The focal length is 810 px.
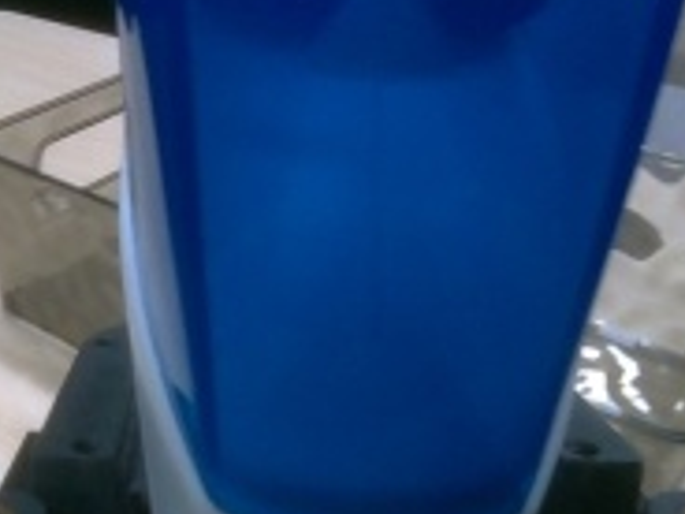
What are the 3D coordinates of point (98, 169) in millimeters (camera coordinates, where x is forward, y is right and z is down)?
(447, -138, -49)

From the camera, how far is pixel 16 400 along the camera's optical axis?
11.24 inches

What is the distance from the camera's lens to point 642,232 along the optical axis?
0.349 meters

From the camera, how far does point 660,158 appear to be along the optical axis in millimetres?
335

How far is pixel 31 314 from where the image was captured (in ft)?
1.045

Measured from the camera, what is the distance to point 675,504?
0.076m

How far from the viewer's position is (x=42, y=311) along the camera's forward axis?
0.312 m

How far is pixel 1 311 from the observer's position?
330mm

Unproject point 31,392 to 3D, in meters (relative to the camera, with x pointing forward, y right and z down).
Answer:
(0.289, -0.117, 0.051)

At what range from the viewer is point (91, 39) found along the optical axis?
63.6 centimetres

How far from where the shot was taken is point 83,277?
0.284 metres

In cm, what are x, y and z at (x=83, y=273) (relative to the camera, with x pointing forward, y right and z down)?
(28.3, -9.3, 0.6)

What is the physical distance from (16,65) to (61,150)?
0.515 ft

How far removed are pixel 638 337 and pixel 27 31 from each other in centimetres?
52.3
